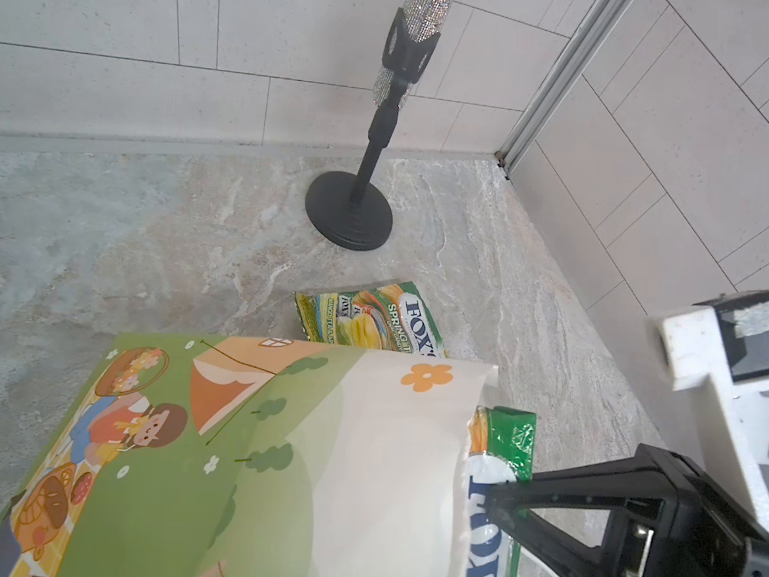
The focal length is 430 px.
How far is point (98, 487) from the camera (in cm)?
20.0
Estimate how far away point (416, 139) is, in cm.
68.4
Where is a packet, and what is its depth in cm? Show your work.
Location: (376, 318)
Edges: (296, 303), (433, 321)
Size in pixels = √((433 - 296)² + (321 - 303)²) = 138 px
Actual size ≈ 15.7 cm
Depth = focal length · actual size / size in pixels = 430 · 15.7 / 138 = 48.9 cm
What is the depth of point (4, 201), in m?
0.376
